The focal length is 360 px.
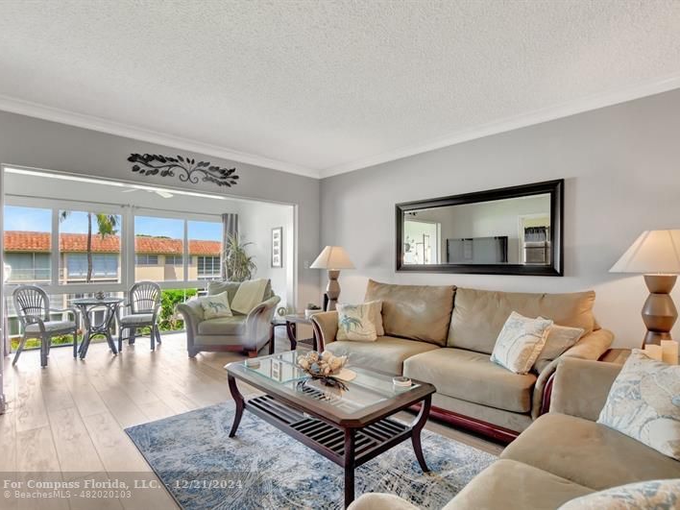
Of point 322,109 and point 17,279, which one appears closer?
point 322,109

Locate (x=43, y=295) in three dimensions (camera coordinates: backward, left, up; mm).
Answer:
(-4626, 3827, -521)

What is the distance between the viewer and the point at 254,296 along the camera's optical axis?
5.14 m

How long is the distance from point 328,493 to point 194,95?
118 inches

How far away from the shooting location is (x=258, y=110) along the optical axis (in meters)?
3.29

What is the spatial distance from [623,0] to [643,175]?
1.42 metres

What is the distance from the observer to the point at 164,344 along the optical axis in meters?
5.31

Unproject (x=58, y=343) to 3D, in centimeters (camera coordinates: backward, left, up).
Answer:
(-531, 417, -131)

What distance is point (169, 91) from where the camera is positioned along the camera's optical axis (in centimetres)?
290

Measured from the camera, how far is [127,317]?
16.4 ft

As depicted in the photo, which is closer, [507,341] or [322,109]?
[507,341]

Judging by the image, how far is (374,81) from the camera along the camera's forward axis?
9.04 ft

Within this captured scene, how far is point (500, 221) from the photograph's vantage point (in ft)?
11.8

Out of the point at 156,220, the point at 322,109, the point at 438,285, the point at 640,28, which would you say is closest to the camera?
the point at 640,28

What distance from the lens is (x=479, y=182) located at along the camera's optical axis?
375 cm

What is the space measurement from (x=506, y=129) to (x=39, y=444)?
14.8 ft

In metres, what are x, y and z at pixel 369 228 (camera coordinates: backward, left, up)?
(-4.80, -0.39, 0.36)

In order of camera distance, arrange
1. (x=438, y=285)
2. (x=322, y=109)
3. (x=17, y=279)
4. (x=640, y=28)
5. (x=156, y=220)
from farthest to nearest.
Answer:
(x=156, y=220)
(x=17, y=279)
(x=438, y=285)
(x=322, y=109)
(x=640, y=28)

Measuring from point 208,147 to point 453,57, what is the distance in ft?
9.75

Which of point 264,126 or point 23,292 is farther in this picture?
point 23,292

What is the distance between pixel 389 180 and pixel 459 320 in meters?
2.03

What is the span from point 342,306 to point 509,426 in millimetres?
1854

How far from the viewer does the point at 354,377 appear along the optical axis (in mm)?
2432
